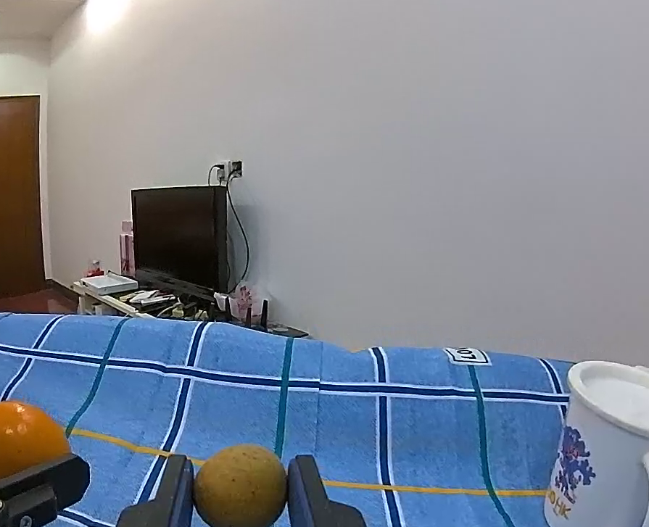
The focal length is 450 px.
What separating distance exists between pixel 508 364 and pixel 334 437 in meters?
0.161

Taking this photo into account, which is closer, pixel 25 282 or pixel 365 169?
pixel 365 169

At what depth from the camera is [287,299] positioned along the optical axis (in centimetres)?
171.3

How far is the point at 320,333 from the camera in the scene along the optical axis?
63.42 inches

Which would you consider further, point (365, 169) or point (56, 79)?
point (56, 79)

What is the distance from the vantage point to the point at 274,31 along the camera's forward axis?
64.77 inches

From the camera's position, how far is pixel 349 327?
5.006ft

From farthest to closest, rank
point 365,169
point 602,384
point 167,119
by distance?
1. point 167,119
2. point 365,169
3. point 602,384

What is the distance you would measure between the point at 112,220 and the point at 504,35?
2522 mm

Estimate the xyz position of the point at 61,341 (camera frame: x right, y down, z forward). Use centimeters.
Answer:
(-23.6, 6.4, 34.9)

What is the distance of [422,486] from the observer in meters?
0.269

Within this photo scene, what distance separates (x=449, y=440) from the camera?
29.8 centimetres

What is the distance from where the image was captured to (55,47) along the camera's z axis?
3.474 m

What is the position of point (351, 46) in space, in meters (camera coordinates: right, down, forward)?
(0.123, -0.760, 1.425)

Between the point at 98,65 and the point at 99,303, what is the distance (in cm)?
185.7

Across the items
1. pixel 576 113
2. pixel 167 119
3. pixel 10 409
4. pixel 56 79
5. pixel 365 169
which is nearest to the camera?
pixel 10 409

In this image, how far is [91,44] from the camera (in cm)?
286.0

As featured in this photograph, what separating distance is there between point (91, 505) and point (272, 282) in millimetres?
1555

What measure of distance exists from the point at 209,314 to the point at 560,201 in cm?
129.6

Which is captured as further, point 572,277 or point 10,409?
point 572,277

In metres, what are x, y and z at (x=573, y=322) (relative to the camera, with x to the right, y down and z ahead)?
(0.660, 0.116, 1.036)

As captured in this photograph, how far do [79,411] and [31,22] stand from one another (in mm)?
4499

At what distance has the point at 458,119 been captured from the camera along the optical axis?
1219 mm
